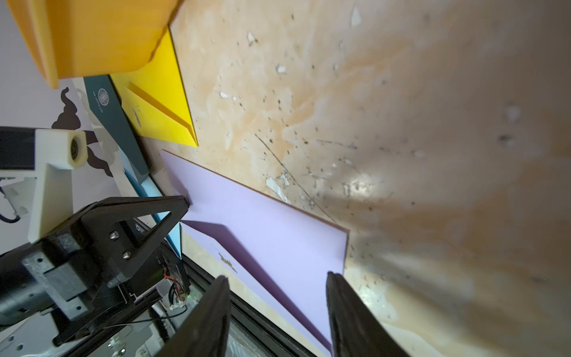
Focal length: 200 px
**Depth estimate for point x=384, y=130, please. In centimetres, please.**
7.5 cm.

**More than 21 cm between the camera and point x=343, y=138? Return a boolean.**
False

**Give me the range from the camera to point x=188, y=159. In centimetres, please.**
19.5 cm.

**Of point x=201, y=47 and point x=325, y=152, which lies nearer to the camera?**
Point x=325, y=152.

